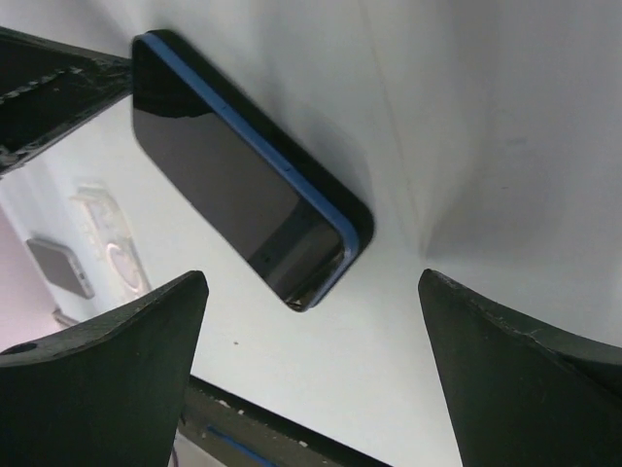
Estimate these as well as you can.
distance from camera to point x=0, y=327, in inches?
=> 24.8 in.
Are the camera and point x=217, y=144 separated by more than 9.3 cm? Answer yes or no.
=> Yes.
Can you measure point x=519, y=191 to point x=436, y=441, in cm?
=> 14.7 cm.
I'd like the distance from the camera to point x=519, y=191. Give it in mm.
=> 123 mm.
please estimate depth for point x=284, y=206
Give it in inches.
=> 6.6 in.
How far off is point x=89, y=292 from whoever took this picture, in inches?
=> 18.9 in.
